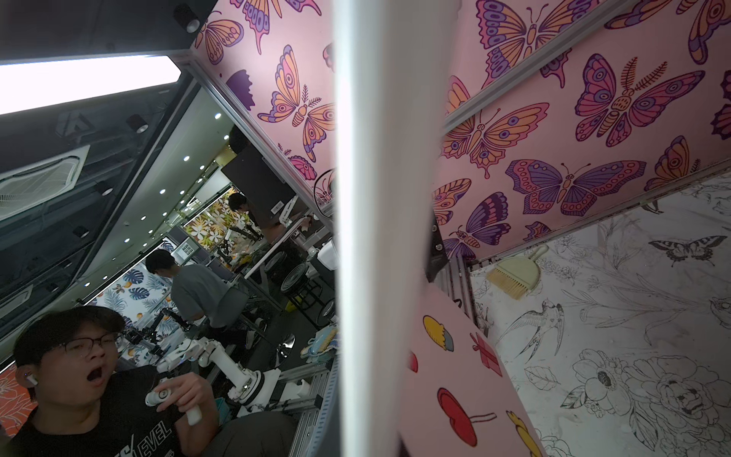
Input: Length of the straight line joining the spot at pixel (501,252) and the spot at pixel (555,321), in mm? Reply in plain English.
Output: The straight-line distance between the spot at pixel (501,252) and the spot at pixel (555,321) is 296 mm.
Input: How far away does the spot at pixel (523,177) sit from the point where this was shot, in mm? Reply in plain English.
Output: The camera is separated from the spot at pixel (523,177) by 676 mm.
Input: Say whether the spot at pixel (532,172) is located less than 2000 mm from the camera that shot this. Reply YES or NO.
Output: YES
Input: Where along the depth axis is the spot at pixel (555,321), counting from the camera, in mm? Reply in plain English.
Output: The distance from the camera to the spot at pixel (555,321) is 534 mm.
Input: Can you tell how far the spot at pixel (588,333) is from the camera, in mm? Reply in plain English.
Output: The spot at pixel (588,333) sits 481 mm from the camera.
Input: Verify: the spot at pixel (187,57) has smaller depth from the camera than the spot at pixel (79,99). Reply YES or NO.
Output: NO
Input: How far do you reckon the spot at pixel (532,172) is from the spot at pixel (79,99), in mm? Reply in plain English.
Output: Taking depth into account, the spot at pixel (532,172) and the spot at pixel (79,99) are 954 mm apart.
